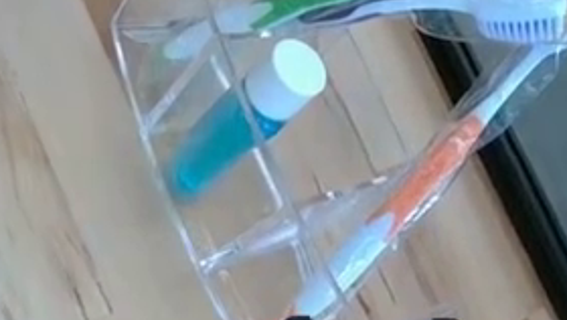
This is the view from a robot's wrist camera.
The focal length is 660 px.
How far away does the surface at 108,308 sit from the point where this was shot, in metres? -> Depth: 0.258 metres.
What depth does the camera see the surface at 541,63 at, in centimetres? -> Maybe 22.9 centimetres.
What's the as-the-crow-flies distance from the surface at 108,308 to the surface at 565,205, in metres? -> 1.991 metres or so.
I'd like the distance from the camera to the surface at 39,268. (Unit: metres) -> I'd say 0.251 metres.
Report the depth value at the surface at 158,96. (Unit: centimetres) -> I'd estimate 31.6 centimetres.
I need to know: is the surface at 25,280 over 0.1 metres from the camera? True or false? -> true
